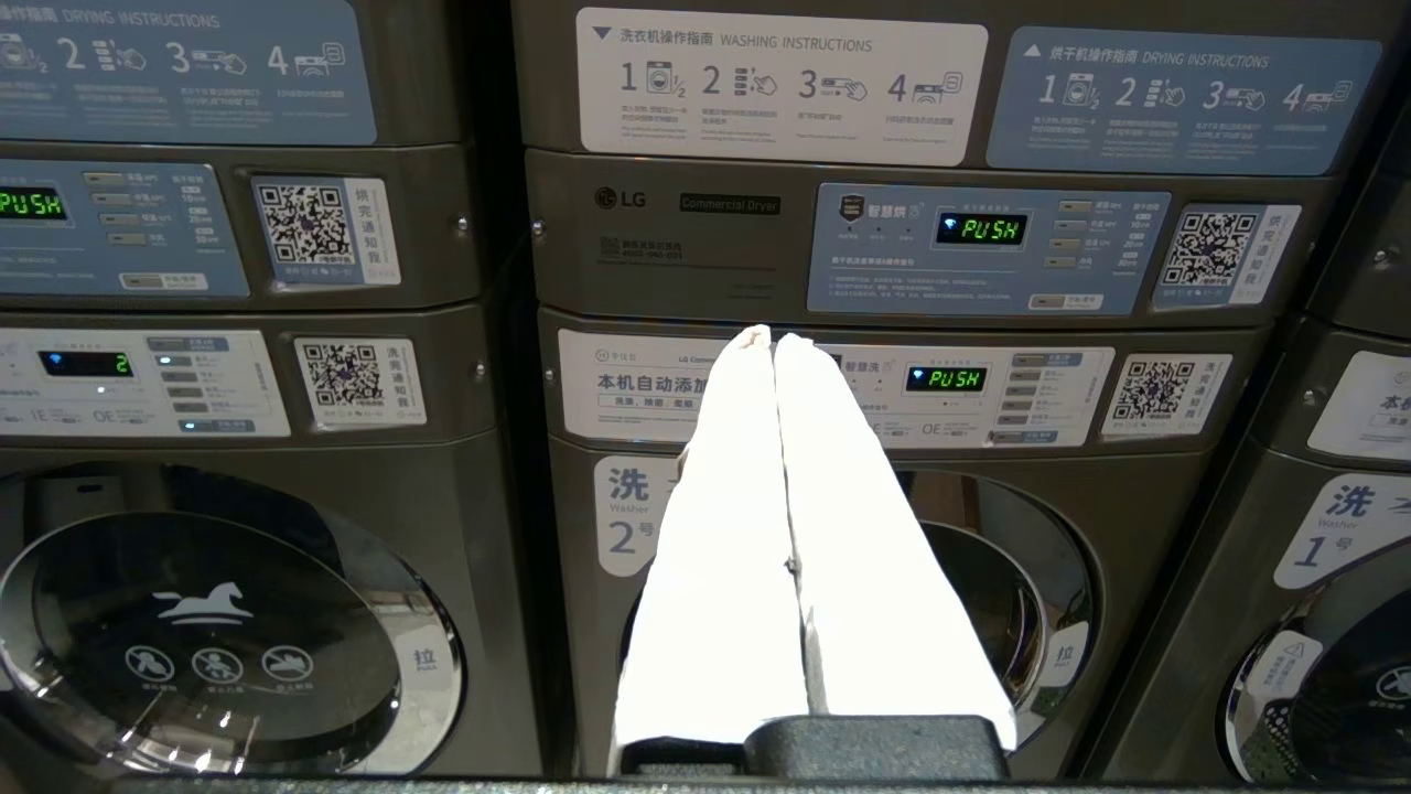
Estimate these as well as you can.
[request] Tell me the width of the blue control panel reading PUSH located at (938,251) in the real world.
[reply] roughly 102 millimetres
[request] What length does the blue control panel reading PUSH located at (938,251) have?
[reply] Estimated 280 millimetres.
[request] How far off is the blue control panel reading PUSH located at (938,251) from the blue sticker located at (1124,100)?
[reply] Looks like 165 millimetres.
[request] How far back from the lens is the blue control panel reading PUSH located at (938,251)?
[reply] Maybe 572 millimetres.
